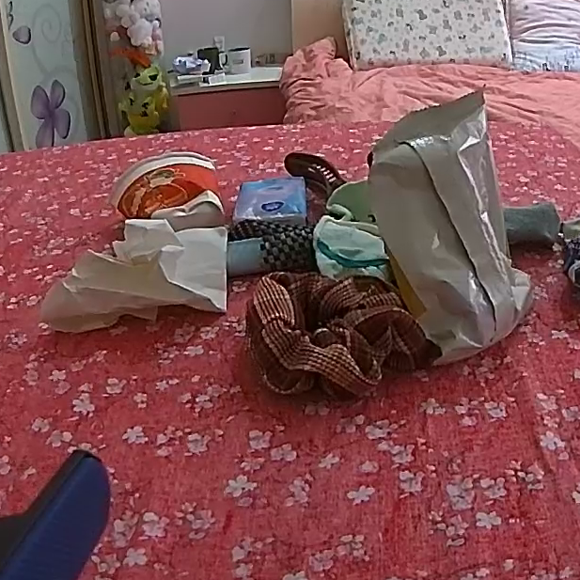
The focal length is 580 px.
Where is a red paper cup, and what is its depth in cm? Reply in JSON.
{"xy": [165, 189], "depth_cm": 41.4}
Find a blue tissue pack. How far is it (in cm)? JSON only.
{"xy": [271, 200], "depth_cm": 42.6}
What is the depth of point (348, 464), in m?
0.248
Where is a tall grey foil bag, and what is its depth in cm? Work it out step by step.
Position in the image: (452, 231)
Opposite edges: (417, 111), (477, 352)
Size in the image = √((477 - 417)² + (352 - 111)²) = 248 px
Actual size ≈ 13.8 cm
Depth = focal length · actual size / size in the image = 580 · 13.8 / 248 = 32.3 cm
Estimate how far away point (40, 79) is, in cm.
168.6
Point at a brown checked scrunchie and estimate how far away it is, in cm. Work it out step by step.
Position in the image: (332, 335)
Opposite edges: (246, 333), (429, 341)
Size in the image = √((429 - 246)² + (341 - 333)²) = 183 px
Actual size ≈ 9.4 cm
Depth = focal length · actual size / size in the image = 580 · 9.4 / 183 = 29.8 cm
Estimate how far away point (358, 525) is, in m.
0.220
